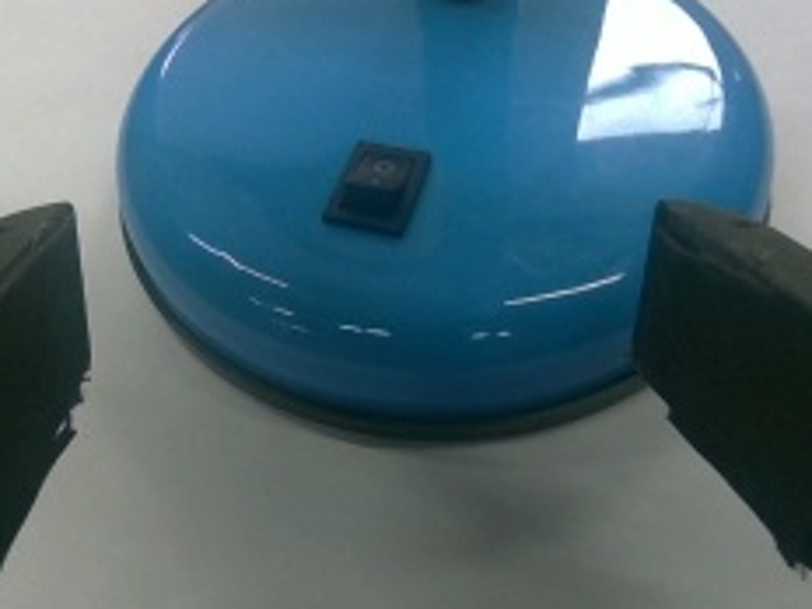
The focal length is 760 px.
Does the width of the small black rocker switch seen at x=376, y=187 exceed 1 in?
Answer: No
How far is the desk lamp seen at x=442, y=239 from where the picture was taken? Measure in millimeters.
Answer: 137 mm, roughly.
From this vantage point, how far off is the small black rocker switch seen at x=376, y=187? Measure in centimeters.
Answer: The small black rocker switch seen at x=376, y=187 sits about 14.1 cm away.
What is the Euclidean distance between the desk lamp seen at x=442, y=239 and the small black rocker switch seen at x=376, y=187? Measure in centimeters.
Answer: roughly 1.6 cm
